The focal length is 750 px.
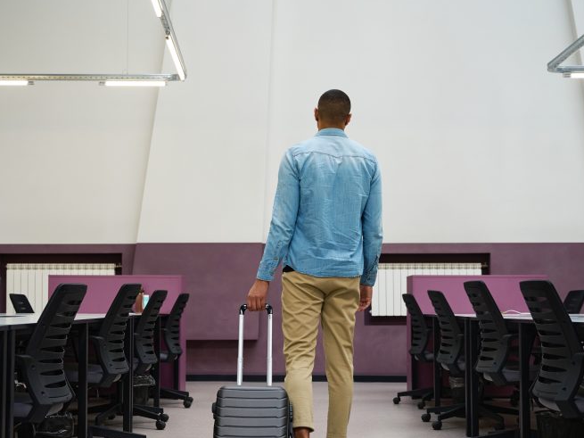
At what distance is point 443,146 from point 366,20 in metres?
1.72

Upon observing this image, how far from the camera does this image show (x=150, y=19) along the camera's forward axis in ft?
29.2

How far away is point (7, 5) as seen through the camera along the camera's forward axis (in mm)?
8941

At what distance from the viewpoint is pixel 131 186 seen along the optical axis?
8.74m

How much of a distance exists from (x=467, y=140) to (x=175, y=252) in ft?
11.8

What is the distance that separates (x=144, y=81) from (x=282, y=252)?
4.57 metres

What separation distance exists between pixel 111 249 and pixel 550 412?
19.7 feet

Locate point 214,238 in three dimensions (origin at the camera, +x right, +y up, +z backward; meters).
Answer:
(-0.87, -0.22, -8.37)

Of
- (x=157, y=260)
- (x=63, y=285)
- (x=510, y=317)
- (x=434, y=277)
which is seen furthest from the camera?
(x=157, y=260)

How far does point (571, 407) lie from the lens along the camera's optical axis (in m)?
3.02

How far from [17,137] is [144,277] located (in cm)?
282

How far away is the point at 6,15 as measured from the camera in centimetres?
893

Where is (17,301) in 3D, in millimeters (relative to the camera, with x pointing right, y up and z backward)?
(-2475, -747, -6651)

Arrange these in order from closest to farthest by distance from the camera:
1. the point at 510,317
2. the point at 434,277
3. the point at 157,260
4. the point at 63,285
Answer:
the point at 63,285
the point at 510,317
the point at 434,277
the point at 157,260

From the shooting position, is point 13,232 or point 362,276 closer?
point 362,276

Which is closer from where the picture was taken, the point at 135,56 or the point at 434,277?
the point at 434,277

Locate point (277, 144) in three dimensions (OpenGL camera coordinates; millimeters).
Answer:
(-167, 853, -8699)

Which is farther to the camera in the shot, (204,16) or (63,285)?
(204,16)

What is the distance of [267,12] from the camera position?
8.51m

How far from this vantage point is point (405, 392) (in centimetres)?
641

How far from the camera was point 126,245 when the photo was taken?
8678 mm

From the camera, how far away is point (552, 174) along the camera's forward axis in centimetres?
874

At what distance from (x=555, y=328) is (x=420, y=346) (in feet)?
9.81
